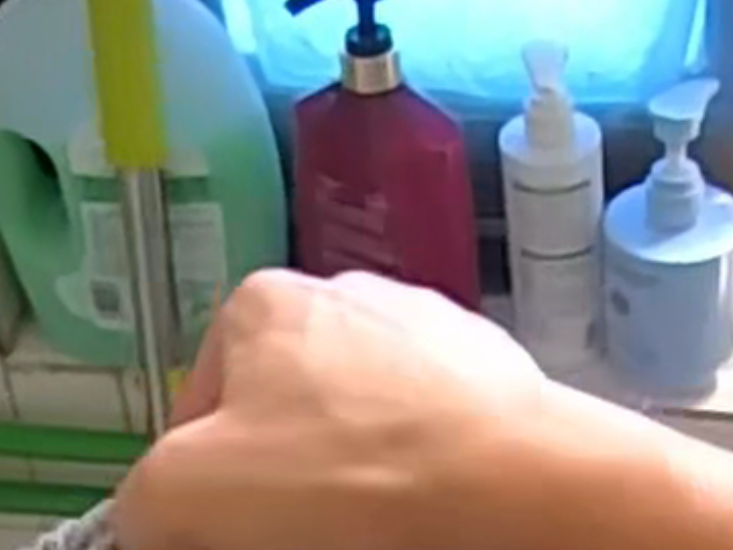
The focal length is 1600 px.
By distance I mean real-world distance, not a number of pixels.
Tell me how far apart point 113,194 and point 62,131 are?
43 mm

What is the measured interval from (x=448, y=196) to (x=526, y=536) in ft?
1.738

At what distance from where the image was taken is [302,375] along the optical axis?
0.349 metres

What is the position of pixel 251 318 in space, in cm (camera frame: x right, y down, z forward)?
(-2.7, 1.0, 38.0)

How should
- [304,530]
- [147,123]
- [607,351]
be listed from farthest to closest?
[607,351], [147,123], [304,530]

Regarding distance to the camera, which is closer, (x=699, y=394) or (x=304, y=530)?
(x=304, y=530)

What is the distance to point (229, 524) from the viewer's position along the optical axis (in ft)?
1.112

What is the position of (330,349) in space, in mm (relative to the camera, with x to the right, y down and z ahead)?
(-8, 16, 355)

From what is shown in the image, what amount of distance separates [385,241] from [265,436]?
50.4 centimetres

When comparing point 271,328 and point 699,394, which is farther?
point 699,394

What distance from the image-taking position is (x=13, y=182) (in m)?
0.924

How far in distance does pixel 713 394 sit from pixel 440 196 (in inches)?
7.68

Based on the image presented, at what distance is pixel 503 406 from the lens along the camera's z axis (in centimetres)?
32.2

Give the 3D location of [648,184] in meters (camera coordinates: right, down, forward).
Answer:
(0.152, -0.049, 0.850)

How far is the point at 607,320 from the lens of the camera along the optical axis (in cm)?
88.5

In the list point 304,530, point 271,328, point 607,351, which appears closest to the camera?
point 304,530

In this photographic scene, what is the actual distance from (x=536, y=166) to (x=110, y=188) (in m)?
0.227

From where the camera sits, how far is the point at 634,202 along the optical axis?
2.826ft

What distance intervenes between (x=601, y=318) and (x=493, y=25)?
178 millimetres

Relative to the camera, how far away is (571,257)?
870 millimetres

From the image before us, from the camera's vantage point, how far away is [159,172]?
0.843m

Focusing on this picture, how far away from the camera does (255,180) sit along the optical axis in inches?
35.06
